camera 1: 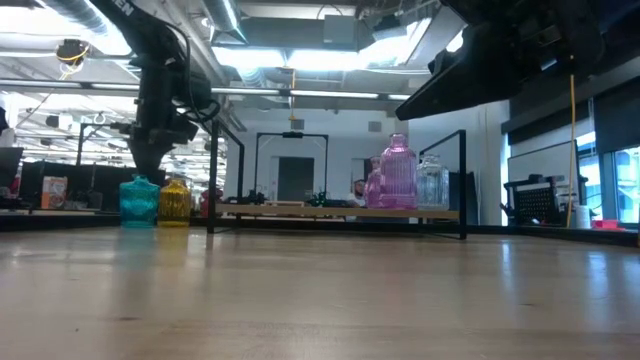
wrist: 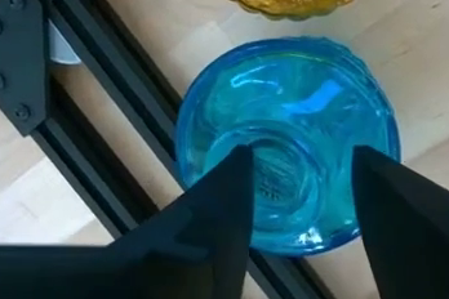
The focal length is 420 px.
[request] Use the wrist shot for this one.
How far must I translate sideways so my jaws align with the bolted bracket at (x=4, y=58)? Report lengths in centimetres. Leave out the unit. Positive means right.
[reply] -13.9
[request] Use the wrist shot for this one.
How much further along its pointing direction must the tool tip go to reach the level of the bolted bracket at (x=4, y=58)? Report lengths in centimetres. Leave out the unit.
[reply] 10.1
